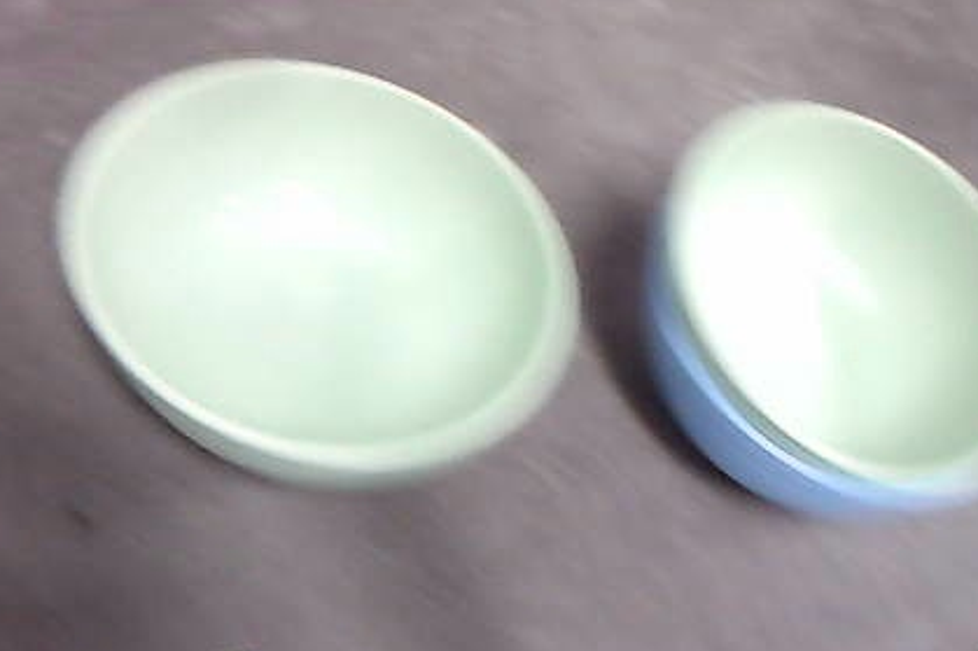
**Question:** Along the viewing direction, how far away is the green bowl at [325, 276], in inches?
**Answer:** 14.1 inches.

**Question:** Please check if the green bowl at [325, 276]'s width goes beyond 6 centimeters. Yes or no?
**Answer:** Yes.

